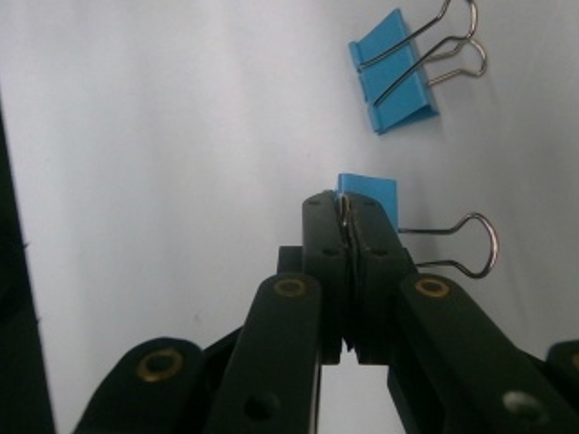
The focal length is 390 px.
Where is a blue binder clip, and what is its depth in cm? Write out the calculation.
Position in the image: (397, 84)
Edges: (360, 79), (480, 44)
Size in pixels = √((480 − 360)² + (79 − 44)²) = 125 px
Real size ≈ 5.4 cm
Depth = focal length × real size ÷ size in pixels = 390 × 5.4 ÷ 125 = 16.8 cm
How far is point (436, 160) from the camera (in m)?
0.166
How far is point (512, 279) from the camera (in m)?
0.157
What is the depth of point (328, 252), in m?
0.086
